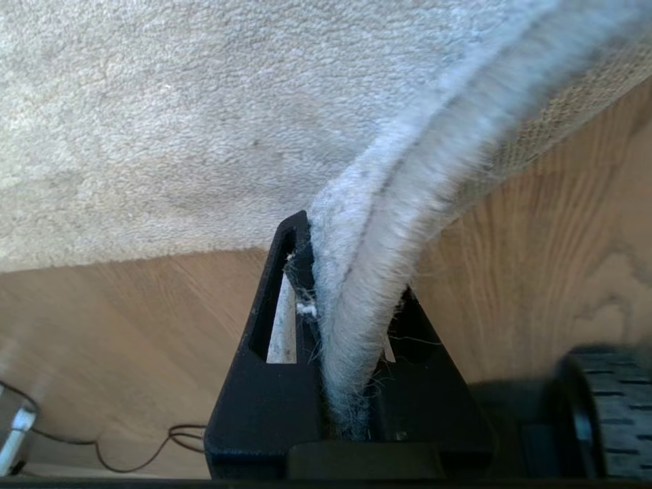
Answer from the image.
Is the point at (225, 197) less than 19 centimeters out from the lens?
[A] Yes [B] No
[B] No

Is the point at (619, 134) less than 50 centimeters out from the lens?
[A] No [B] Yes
[B] Yes

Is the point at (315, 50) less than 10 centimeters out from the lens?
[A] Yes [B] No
[B] No

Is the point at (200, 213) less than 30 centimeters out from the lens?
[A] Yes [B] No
[B] No

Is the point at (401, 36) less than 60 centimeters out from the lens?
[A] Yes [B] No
[A] Yes

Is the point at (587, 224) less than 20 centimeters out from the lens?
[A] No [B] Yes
[A] No

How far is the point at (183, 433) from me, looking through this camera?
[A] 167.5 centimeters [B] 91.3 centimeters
[B] 91.3 centimeters

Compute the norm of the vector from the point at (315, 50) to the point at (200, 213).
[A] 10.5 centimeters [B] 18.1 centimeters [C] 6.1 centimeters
[B] 18.1 centimeters

